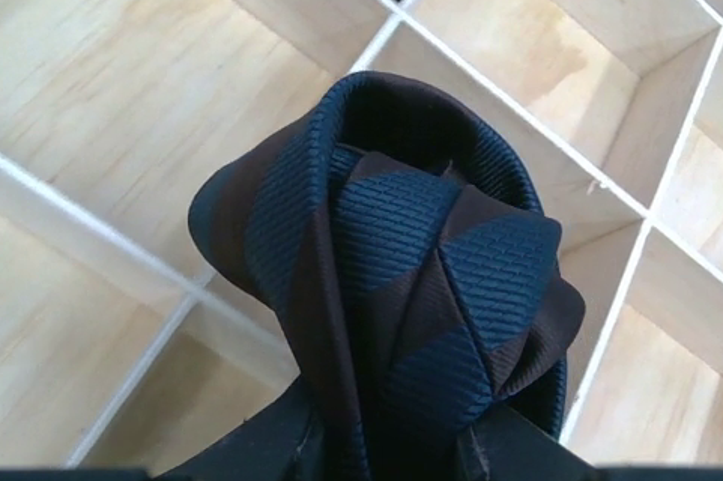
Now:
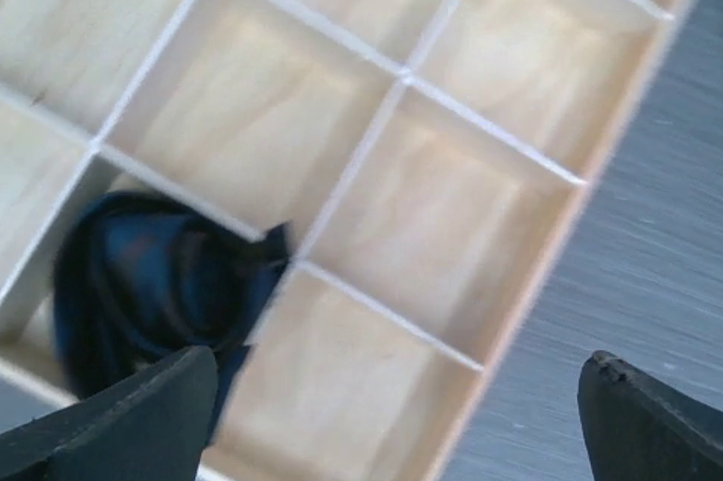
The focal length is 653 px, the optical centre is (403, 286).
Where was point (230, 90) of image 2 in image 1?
hidden
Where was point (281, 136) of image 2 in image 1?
hidden
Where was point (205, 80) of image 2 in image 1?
hidden
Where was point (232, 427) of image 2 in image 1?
out of view
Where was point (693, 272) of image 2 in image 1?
out of view
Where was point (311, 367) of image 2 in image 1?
out of view
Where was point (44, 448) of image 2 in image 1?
on the gripper
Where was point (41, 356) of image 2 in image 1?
out of view
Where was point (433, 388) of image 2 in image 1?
out of view
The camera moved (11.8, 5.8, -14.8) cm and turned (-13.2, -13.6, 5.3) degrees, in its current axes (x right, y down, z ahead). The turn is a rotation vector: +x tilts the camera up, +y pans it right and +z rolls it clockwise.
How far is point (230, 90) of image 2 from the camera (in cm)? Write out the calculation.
Same point in image 1: hidden, so can't triangulate
Depth ≈ 36.0 cm
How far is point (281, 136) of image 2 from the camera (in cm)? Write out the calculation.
Same point in image 1: hidden, so can't triangulate
Depth ≈ 36.4 cm
